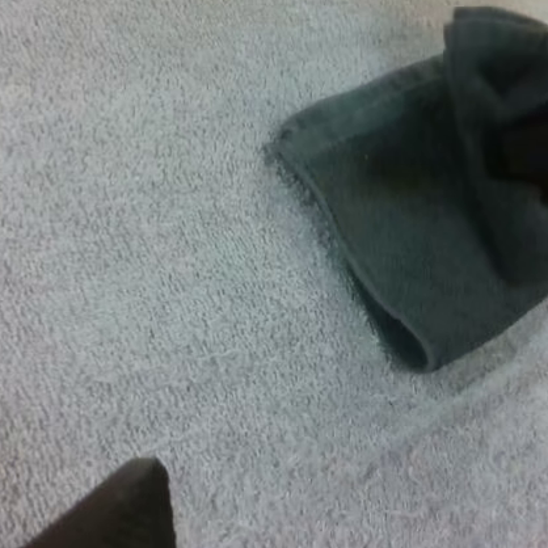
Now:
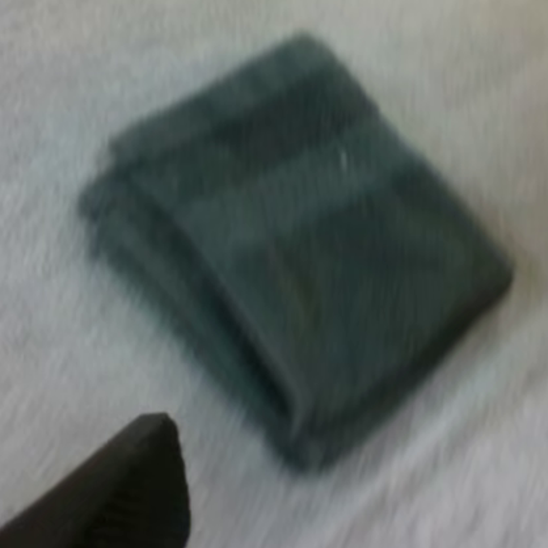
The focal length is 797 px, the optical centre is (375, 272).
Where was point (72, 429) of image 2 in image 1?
[242, 293]
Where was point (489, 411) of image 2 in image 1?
out of view
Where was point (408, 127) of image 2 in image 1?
hidden
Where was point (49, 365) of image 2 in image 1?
[229, 238]
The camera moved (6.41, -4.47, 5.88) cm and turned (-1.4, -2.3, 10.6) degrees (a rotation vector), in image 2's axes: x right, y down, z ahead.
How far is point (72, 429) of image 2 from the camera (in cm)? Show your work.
Match in image 1: (242, 293)
Lens distortion: small
Without the rotation = (242, 293) rotated by (1.4, 2.3, -10.6) degrees = (279, 295)
Parallax in x = 279 - 72 = 207 px
Pixels from centre = 279 - 375 = -96 px
Depth = (focal length * move right - pixels from centre * move ahead) / parallax = (797 * 6.41 - (-96) * 5.88) / 207 = (5108.77 - (-564.48)) / 207 = 5673.25 / 207 = 27.4 cm
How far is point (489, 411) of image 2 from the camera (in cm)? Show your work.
Match in image 1: out of view, so can't triangulate
Estimated depth ≈ 35.9 cm
